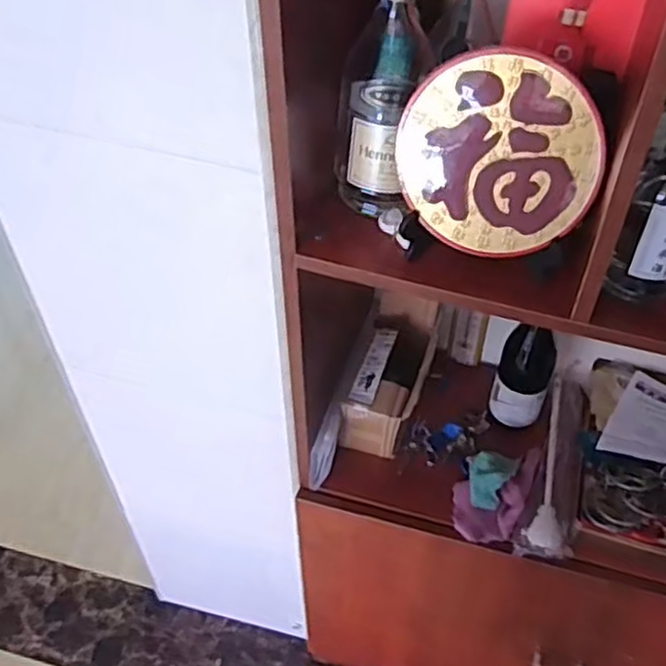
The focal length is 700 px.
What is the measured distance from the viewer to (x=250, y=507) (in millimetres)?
1711

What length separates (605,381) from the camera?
104.7 centimetres

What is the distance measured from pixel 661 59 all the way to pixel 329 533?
2.690 ft

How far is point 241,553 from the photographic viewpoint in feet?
5.59

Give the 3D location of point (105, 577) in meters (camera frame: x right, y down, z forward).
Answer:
(-0.488, 0.543, 1.651)

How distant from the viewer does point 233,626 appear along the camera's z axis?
1.58 m

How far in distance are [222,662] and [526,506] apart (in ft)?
2.89

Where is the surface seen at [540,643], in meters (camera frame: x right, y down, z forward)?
(0.341, 0.505, 1.113)

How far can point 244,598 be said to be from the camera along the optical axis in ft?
5.59

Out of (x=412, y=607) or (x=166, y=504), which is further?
(x=166, y=504)

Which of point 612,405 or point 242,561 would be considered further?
point 242,561

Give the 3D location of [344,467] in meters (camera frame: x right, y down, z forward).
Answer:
(0.024, 0.197, 1.034)

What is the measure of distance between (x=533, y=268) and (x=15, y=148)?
0.99 metres

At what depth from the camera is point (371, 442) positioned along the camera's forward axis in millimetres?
1015

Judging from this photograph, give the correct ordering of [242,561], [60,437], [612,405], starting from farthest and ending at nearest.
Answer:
[60,437]
[242,561]
[612,405]

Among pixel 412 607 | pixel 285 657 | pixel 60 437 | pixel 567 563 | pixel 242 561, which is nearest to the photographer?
pixel 567 563

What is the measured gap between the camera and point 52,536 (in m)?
1.79

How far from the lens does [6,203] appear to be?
130.7 centimetres

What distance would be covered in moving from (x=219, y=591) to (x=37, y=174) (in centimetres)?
99.7

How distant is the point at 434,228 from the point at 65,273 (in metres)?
0.99

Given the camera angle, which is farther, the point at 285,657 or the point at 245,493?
the point at 245,493

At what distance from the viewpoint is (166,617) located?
1597 millimetres

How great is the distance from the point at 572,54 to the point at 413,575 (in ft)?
2.54
